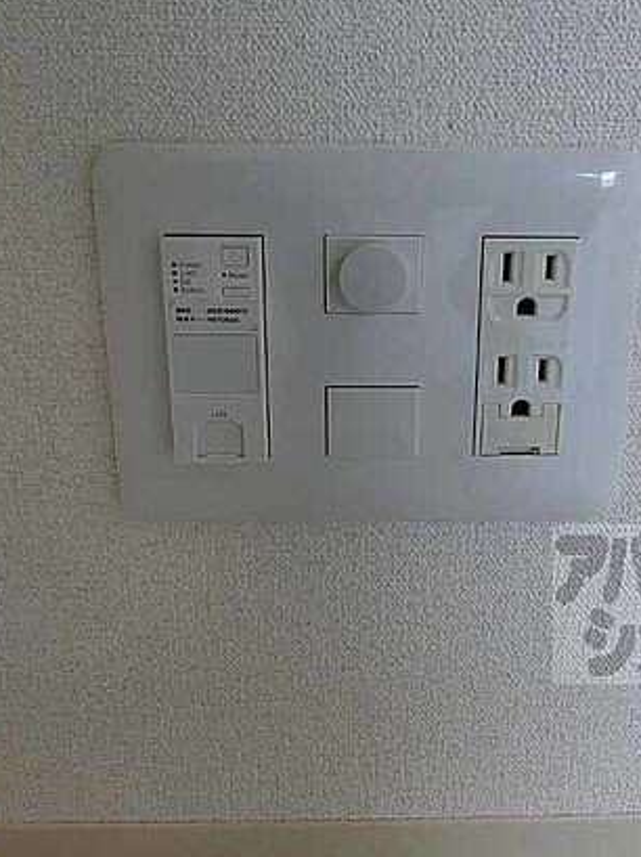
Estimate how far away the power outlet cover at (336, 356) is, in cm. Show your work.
Opposite edges: (102, 332), (630, 332)
Physical span ≈ 15.9 cm
Span in the image = 630 - 102 = 528 px
Focal length ≈ 690 px
Depth = focal length · physical span / span in the image = 690 · 15.9 / 528 = 20.8 cm
